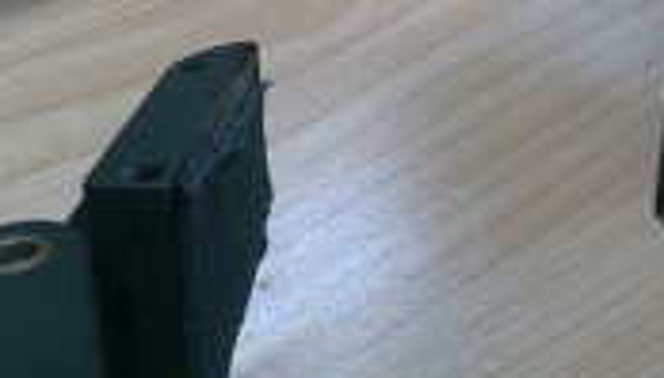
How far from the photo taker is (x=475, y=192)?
0.17 meters

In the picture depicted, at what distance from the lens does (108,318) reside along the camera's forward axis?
8.3 cm

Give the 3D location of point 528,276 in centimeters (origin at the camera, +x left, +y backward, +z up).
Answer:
(-4.0, -16.7, -1.8)

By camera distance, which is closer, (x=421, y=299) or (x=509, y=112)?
(x=421, y=299)

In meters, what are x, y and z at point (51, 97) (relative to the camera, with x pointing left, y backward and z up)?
(0.056, -0.174, 0.019)

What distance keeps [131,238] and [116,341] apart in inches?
0.43

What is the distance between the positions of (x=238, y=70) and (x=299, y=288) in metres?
0.07

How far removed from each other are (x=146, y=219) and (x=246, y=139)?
0.065ft

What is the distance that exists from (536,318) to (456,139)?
4.2 cm

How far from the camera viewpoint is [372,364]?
6.16 inches

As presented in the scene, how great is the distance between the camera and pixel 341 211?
169 mm

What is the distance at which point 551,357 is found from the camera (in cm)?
16.0

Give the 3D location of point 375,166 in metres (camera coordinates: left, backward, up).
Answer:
(-0.010, -0.174, 0.005)

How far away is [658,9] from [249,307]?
0.13m

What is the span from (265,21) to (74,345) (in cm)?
13.0

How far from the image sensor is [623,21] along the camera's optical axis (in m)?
0.20

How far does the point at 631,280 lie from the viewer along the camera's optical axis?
16.8cm

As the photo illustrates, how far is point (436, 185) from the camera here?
0.569 ft

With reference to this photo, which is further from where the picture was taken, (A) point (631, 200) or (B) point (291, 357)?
(A) point (631, 200)

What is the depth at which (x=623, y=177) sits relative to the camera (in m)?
0.18
